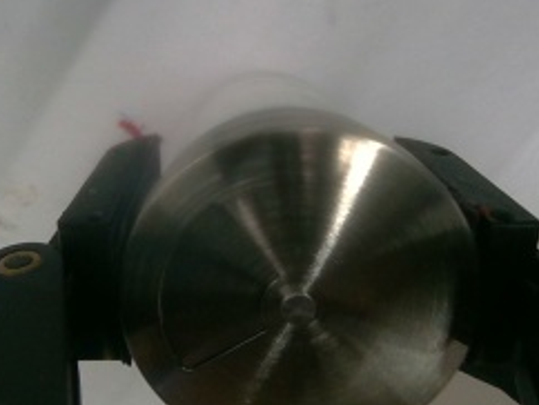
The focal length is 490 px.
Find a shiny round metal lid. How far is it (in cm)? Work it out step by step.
Position in the image: (301, 257)
Edges: (125, 258), (473, 258)
Span in the image = 473 − 125 = 348 px
Real span ≈ 5.5 cm
Distance from the camera = focal length × real span ÷ span in the image = 490 × 5.5 ÷ 348 = 7.7 cm
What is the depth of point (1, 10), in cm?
18.0
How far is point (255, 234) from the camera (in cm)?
7.5
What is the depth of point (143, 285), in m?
0.08
